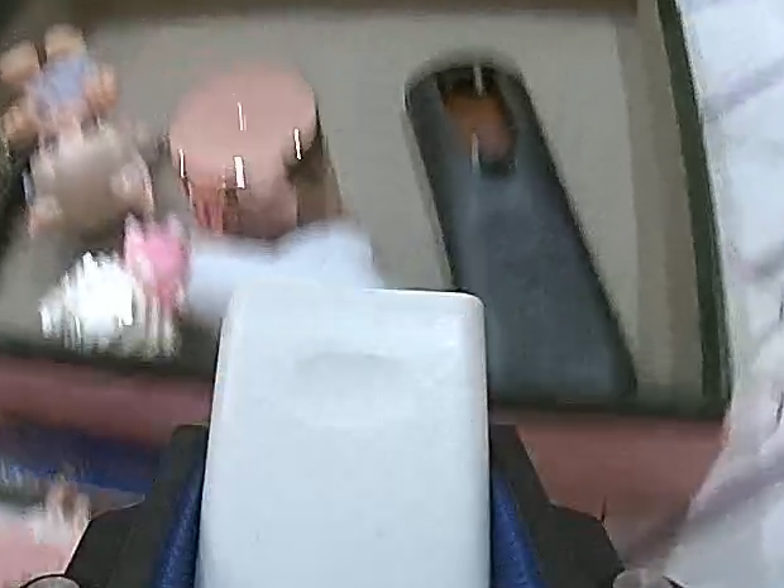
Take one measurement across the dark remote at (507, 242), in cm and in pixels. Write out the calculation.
True size ~ 4.3 cm
Endpoints: (449, 264), (577, 217)
Size in pixels = sqrt((577 - 449)**2 + (264 - 217)**2) = 136 px
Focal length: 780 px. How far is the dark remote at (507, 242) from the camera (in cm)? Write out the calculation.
Distance = focal length * true size / size in pixels = 780 * 4.3 / 136 = 24.7 cm
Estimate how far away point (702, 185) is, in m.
0.18
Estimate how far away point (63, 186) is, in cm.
26.0
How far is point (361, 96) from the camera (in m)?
0.30
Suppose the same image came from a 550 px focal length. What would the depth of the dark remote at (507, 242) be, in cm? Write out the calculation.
Distance = focal length * true size / size in pixels = 550 * 4.3 / 136 = 17.4 cm
